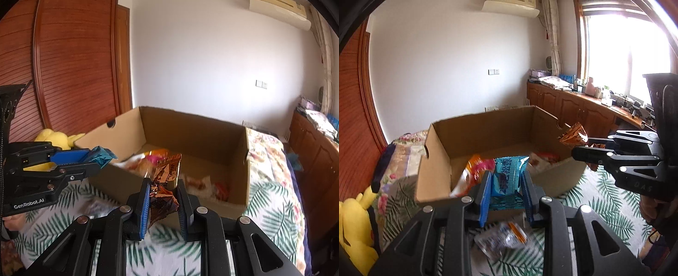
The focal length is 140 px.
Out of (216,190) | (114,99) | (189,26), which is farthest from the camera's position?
(189,26)

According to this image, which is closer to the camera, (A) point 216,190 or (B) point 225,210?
(B) point 225,210

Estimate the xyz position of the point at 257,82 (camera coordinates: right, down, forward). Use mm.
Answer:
(1151, -733, 1489)

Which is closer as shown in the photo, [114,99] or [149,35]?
[114,99]

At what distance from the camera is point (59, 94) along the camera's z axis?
2.182 feet

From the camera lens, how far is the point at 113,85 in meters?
1.13

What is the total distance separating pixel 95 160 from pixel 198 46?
1937 mm

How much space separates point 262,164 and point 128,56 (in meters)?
2.19

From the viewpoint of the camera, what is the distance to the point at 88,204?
0.24 m

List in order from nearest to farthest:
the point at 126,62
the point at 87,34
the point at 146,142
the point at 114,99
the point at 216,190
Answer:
the point at 216,190
the point at 146,142
the point at 87,34
the point at 114,99
the point at 126,62

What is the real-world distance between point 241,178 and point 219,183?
9.6 cm

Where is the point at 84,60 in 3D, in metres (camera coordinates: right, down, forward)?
(-0.594, -0.567, 0.770)

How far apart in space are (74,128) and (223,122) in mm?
951

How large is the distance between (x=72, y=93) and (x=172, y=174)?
979mm

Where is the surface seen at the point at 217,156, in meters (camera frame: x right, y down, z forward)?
(0.130, 0.050, 0.368)

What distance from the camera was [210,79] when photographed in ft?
5.67

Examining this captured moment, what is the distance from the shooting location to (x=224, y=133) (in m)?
0.33

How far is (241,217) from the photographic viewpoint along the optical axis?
6.5 cm

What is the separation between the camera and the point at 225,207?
13.3 centimetres

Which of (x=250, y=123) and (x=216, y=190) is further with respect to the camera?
(x=250, y=123)

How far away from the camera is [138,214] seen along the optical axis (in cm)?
7.1

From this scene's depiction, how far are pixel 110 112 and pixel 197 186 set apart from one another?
1125 millimetres

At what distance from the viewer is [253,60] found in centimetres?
137.4
